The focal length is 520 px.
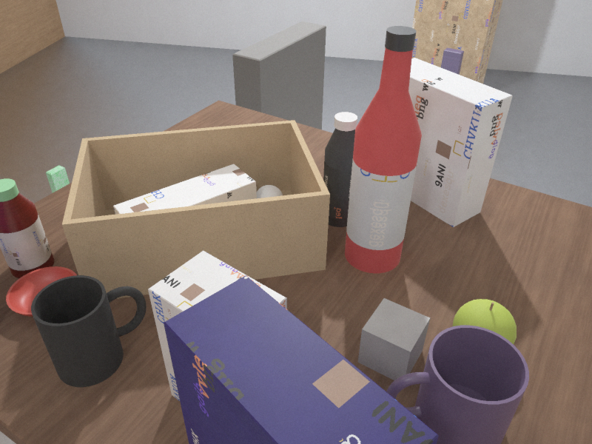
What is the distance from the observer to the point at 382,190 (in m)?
0.60

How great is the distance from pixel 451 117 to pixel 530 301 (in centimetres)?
25.7

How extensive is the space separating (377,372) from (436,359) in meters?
0.08

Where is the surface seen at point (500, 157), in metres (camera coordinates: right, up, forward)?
(1.045, 0.327, 2.657)

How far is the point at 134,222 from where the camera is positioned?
0.58 m

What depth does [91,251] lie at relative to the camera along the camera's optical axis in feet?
1.94

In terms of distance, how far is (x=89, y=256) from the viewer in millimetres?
595

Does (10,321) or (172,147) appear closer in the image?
(10,321)

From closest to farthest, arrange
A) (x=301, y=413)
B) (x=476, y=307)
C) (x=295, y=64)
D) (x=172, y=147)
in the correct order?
(x=301, y=413)
(x=476, y=307)
(x=172, y=147)
(x=295, y=64)

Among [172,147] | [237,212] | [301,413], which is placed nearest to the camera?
[301,413]

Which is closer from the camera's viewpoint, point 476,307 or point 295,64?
point 476,307

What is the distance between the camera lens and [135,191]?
0.78 m

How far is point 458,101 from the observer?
67.5 cm

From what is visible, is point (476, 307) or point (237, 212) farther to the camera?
point (237, 212)

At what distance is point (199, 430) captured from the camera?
14.50 inches

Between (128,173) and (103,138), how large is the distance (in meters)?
0.06

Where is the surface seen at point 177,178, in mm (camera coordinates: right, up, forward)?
(-178, 65, 778)

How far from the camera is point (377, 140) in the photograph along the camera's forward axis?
57.2cm

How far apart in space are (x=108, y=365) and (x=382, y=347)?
285mm

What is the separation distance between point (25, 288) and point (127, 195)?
0.658ft

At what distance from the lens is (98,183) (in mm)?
754

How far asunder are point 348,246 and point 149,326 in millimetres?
268

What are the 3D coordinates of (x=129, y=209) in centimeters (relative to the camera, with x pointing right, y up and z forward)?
(-21.3, 1.6, 66.5)
